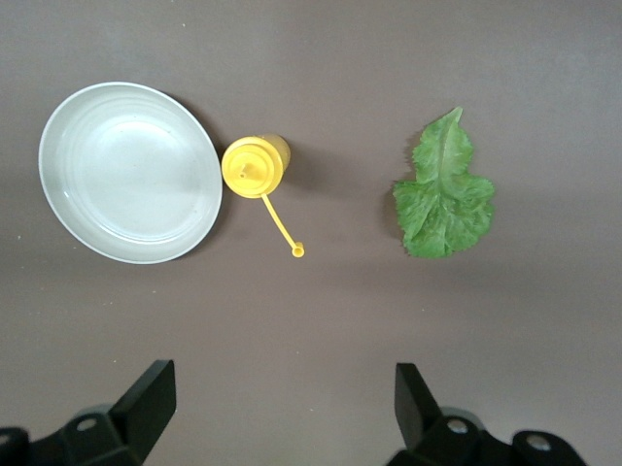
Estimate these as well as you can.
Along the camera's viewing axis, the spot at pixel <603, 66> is 395 mm out.
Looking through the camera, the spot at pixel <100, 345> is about 500 mm away.
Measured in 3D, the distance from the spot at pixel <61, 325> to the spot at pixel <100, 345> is 55 mm.
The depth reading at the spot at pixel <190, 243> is 433 mm.
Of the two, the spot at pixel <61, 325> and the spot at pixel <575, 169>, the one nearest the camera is the spot at pixel <575, 169>.
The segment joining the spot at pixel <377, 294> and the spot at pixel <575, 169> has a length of 271 mm.
